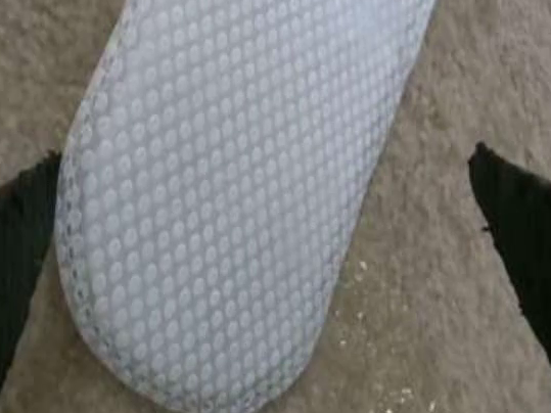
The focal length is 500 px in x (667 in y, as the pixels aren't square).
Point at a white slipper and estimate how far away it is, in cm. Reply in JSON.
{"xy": [271, 110], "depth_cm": 13.4}
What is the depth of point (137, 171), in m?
0.119
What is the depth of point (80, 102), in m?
0.122
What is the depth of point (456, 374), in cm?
16.6
